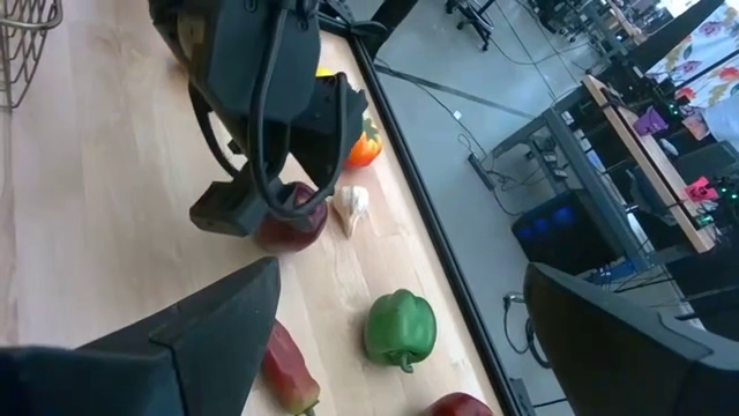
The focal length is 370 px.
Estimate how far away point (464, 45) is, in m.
3.825
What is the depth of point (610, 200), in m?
2.366
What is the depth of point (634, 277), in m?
2.327
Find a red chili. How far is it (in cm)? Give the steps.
Position in the image: (293, 385)
Edges: (267, 382), (304, 362)
Span in pixels = √((304 − 267)² + (382 − 362)²) = 42 px
True span ≈ 3.7 cm
Distance = focal length × true span / span in pixels = 370 × 3.7 / 42 = 32.6 cm
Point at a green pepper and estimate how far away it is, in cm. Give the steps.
Position in the image: (401, 319)
Edges: (390, 364), (413, 295)
Span in pixels = √((413 − 390)² + (364 − 295)²) = 73 px
True span ≈ 8.0 cm
Distance = focal length × true span / span in pixels = 370 × 8.0 / 73 = 40.5 cm
